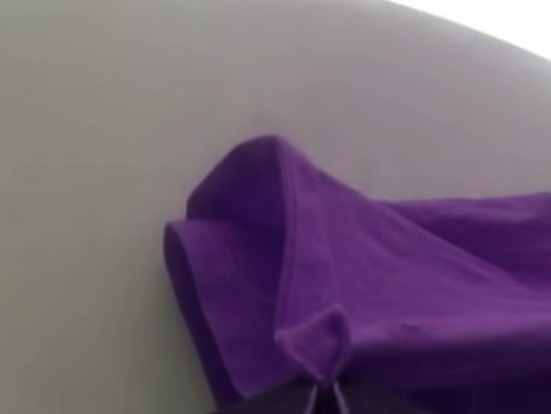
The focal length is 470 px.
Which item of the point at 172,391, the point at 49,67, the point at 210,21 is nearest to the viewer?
the point at 172,391

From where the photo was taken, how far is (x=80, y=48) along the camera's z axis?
24.4 cm

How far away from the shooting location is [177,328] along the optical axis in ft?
0.63

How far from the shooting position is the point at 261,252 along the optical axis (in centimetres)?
19.2

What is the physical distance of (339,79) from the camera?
0.967 ft

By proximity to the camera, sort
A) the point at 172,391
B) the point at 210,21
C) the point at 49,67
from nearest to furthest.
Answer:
the point at 172,391, the point at 49,67, the point at 210,21

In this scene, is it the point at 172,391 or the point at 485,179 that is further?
the point at 485,179

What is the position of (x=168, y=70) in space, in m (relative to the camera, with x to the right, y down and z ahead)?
(-0.061, -0.078, 0.255)

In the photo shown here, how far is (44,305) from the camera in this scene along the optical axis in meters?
0.18

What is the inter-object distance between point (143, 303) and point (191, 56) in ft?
0.48

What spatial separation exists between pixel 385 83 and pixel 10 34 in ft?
0.80

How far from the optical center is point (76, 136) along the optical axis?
0.22 m

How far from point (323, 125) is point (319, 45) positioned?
0.07 meters

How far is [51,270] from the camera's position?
186mm

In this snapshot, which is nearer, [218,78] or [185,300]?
[185,300]

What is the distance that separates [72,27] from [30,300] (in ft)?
0.54

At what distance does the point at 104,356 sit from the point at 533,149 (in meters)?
0.34

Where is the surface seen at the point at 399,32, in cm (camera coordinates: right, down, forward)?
(9.5, -14.1, 34.7)

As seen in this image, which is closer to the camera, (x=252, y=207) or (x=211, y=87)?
(x=252, y=207)

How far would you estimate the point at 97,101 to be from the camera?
0.23 m

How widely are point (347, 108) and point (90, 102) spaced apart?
0.15 m

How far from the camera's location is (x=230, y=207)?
0.644ft

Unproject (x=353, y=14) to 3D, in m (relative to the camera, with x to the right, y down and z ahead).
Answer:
(0.056, -0.149, 0.337)
